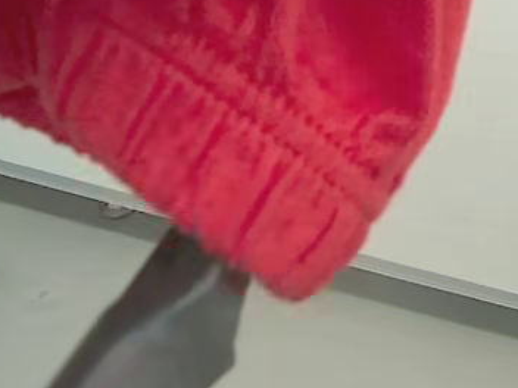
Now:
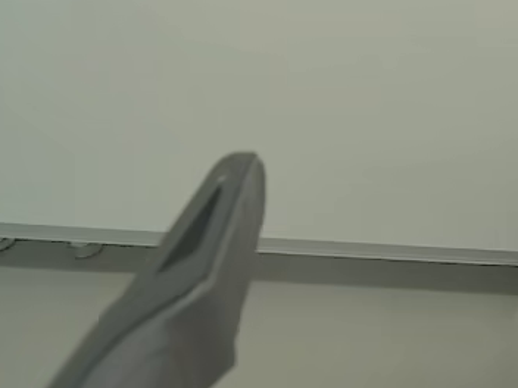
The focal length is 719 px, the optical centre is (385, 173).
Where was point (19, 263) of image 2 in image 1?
[134, 234]
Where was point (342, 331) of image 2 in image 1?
[429, 363]
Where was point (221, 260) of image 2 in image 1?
on the gripper
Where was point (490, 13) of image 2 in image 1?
out of view
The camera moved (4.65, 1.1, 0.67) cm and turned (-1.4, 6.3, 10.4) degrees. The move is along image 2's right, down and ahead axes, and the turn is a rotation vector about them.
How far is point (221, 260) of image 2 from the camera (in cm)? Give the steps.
Match in image 1: it moves with the camera, so can't triangulate
Depth ≈ 8.9 cm
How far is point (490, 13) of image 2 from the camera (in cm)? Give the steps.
Match in image 1: out of view, so can't triangulate
Depth ≈ 65.4 cm
